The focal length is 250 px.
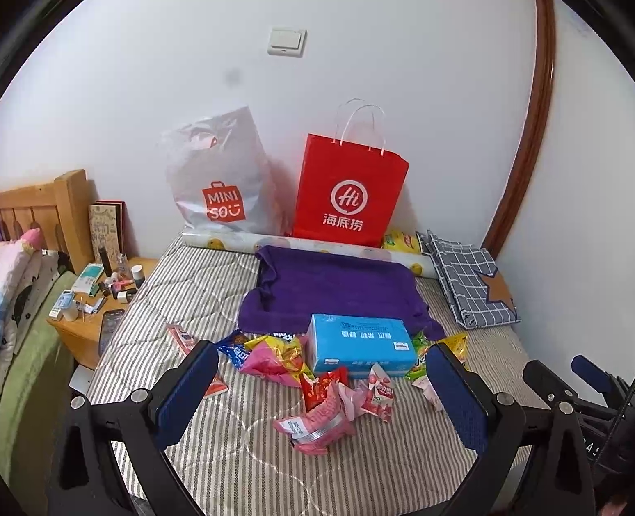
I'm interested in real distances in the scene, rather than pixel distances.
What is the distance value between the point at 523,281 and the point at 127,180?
1.288 meters

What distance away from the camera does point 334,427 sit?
234mm

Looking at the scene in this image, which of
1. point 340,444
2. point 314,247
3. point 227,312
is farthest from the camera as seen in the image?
point 314,247

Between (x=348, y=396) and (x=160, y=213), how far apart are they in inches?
28.64

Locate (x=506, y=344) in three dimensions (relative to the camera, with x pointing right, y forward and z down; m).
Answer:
(0.467, 0.463, 0.207)

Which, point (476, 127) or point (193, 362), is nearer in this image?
point (193, 362)

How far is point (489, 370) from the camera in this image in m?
0.389

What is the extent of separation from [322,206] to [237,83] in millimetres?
385

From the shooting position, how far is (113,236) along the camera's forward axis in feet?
2.056

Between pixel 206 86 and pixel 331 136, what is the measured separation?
35.4 centimetres

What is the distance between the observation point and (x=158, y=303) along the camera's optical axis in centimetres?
38.5

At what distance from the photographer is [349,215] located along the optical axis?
1.945ft

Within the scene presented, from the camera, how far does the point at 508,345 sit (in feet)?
1.516

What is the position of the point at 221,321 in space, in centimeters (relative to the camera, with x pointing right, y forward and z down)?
(-16.1, 39.0, 10.4)

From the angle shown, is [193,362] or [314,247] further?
[314,247]

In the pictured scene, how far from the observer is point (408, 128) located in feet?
1.883

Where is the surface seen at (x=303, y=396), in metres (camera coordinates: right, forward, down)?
(-0.019, 0.291, 0.178)

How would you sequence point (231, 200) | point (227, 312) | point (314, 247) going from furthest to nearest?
point (314, 247)
point (231, 200)
point (227, 312)

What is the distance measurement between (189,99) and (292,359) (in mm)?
647

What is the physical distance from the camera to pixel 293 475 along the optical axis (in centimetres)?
20.8

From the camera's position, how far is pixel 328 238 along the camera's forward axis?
2.052ft

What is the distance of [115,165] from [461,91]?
1034 mm

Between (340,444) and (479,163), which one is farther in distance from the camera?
(479,163)
